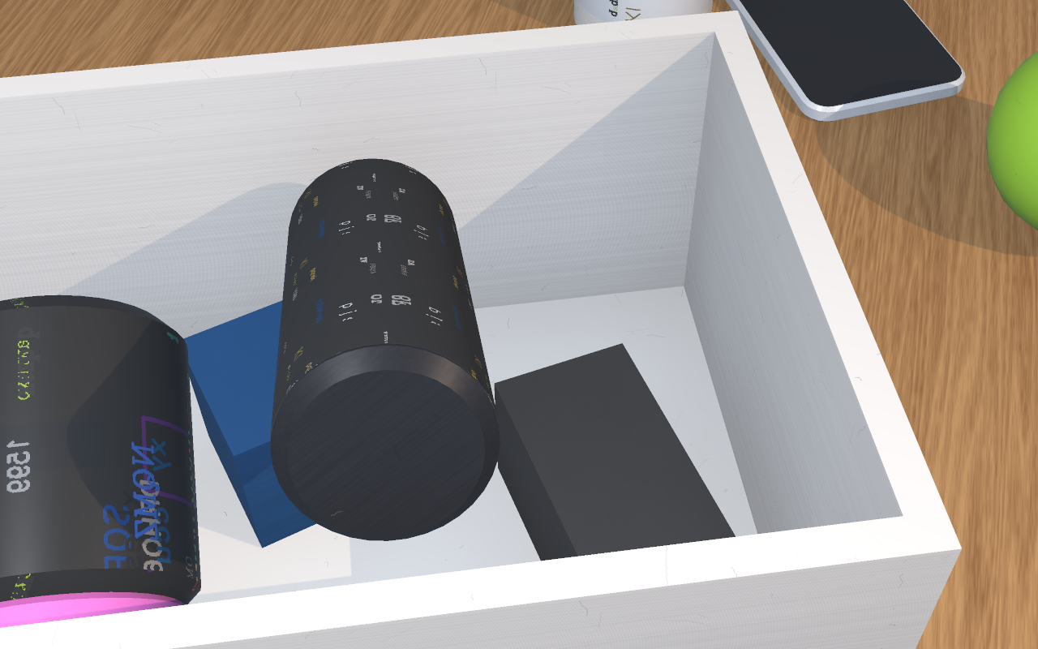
Q: distance from camera to the can seen at (379, 359)? (in cm) Leave out the unit.
A: 28.5
Q: Determine the distance from the can seen at (379, 359) to the spot at (709, 462). (in cm) Leave out the unit.
A: 18.4
Q: Which has the lower depth value, the spot at (709, 462) or the spot at (671, 502)?
A: spot at (671, 502)
Q: Is the spot at (6, 496) nearer the camera than the spot at (283, 509), or is it the reverse?
A: spot at (6, 496)
Q: What's the range from the camera to the spot at (802, 314)? (in cm) Leave out the unit.
A: 34.3
